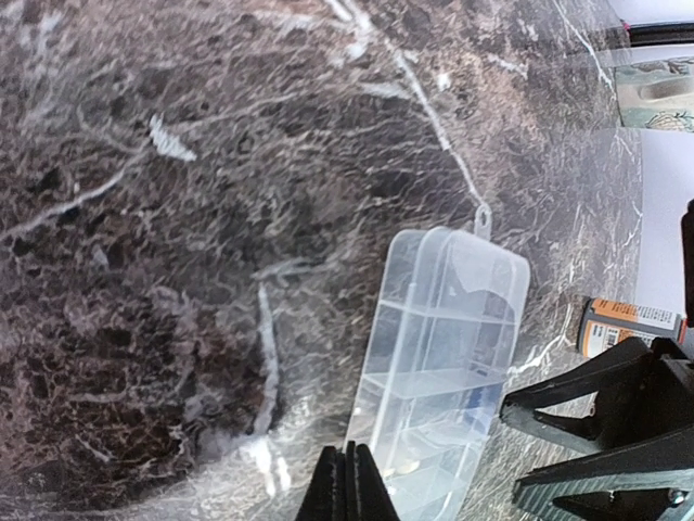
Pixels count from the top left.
<question>From this vantage point, how far off is the spot at (419,219)?
A. 8.4 inches
B. 2.9 inches
C. 4.9 inches</question>
<answer>C.</answer>
<question>Need the closer of the spot at (132,494) and the spot at (405,128) to the camera.
A. the spot at (132,494)
B. the spot at (405,128)</question>
<answer>A.</answer>
<question>In this photo, does the spot at (64,427) lie less than 1.8 inches from the point the shot was taken from?
A. Yes
B. No</question>
<answer>B.</answer>
<question>Camera-to-spot at (595,188) range?
A. 10.1 inches
B. 4.9 inches
C. 20.7 inches
D. 2.4 inches</question>
<answer>A.</answer>
